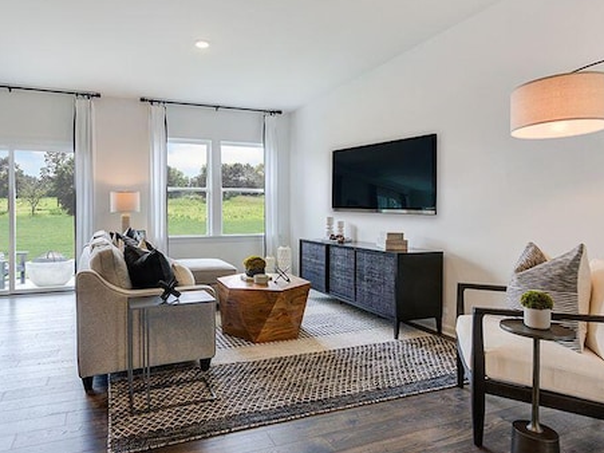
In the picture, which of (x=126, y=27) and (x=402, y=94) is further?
(x=402, y=94)

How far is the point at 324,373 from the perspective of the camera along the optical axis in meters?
3.02

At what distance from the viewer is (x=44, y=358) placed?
3.19 meters

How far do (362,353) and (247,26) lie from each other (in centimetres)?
295

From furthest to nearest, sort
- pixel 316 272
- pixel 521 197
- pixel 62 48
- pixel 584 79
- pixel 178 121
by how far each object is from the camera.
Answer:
pixel 178 121
pixel 316 272
pixel 62 48
pixel 521 197
pixel 584 79

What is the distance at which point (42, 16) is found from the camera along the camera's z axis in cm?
333

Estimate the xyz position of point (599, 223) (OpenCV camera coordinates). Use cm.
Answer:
(193, -2, 288)

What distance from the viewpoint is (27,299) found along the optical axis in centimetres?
521

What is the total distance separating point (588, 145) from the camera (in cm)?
292

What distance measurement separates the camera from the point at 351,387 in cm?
279

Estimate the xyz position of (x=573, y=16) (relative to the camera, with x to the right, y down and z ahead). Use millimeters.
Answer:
(1835, -1422, 2962)

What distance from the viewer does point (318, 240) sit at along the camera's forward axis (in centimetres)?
521

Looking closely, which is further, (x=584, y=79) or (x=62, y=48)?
(x=62, y=48)

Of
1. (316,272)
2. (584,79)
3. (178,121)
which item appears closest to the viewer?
(584,79)

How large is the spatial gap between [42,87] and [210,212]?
285 cm

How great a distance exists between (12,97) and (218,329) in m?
4.24

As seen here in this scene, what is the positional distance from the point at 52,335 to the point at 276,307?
2.09 meters

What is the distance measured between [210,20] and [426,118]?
7.28 ft

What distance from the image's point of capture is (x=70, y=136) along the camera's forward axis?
565cm

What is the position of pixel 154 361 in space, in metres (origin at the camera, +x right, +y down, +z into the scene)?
(-1.00, 0.91, 2.81)

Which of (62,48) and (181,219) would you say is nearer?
(62,48)

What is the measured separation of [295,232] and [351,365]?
3833 millimetres

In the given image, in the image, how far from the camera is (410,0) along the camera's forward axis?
3.31m
